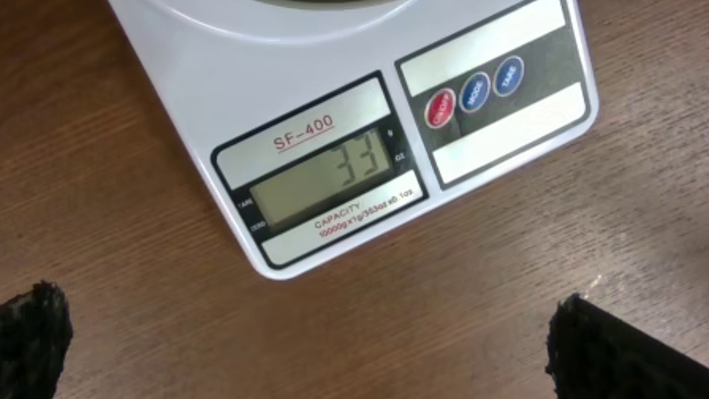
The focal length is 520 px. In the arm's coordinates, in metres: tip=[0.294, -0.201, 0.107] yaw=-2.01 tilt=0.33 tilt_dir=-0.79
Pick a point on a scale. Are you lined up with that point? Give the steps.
Scale: pixel (355, 113)
Going straight down, the gripper lands at: (285, 192)
Offset right in the picture ≈ 0.025 m
Offset up in the picture ≈ 0.031 m
Picture right, in the arm's axes = (cos(yaw), sin(yaw)) = (cos(-2.01), sin(-2.01)) = (-0.425, -0.905)
Picture up, in the arm's axes = (-sin(yaw), cos(yaw)) = (0.905, -0.425)
Move = offset right × picture right + offset up × picture up = 0.025 × (-0.425, -0.905) + 0.031 × (0.905, -0.425) = (0.017, -0.036) m
New position = tip + move = (0.294, -0.201) + (0.017, -0.036) = (0.311, -0.237) m
Distance to move = √(0.017² + (-0.036)²) = 0.040 m
Lined up (within 0.02 m)? 0.040 ≥ 0.02, so no
